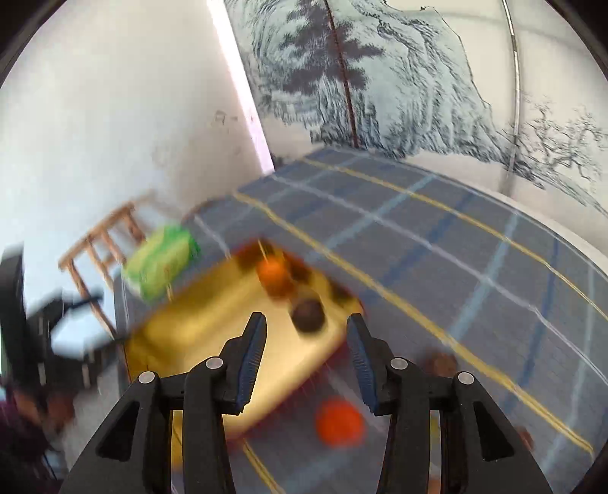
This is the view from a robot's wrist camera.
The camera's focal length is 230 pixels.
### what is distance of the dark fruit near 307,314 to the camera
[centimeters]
approx. 23.2 centimeters

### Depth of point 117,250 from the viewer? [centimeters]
approx. 67.7 centimeters

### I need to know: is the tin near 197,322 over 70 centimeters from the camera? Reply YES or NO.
NO

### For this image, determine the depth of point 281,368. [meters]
approx. 0.217 meters

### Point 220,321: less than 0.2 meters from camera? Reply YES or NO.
NO

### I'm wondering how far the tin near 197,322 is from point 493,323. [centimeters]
approx. 36.2 centimeters

